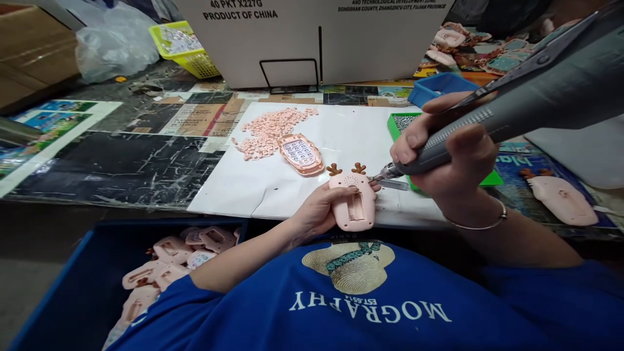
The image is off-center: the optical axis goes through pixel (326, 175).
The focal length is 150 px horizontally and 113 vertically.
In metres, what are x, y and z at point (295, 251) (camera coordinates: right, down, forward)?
(-0.044, 0.142, 0.217)

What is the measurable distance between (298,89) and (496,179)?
0.563 metres

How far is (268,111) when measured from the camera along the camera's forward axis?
41.5 centimetres

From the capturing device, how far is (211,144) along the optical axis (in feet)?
1.199

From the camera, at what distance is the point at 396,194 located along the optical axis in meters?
0.294

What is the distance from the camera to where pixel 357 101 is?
444mm

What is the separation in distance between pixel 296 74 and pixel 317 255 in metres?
0.584

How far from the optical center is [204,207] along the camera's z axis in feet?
0.947

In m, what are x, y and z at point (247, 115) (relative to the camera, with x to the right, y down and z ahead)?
(-0.210, -0.211, 0.412)

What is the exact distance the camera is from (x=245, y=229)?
1.355 ft

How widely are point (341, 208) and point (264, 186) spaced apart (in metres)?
0.171

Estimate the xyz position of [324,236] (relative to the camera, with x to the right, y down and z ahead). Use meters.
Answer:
(-0.003, 0.153, 0.289)

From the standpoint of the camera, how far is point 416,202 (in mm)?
287

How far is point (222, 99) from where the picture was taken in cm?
45.8

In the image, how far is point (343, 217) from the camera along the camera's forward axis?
0.222 meters

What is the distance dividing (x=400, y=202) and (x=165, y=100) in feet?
2.419

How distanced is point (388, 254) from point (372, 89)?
0.559 metres

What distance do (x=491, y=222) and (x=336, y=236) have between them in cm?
21.8
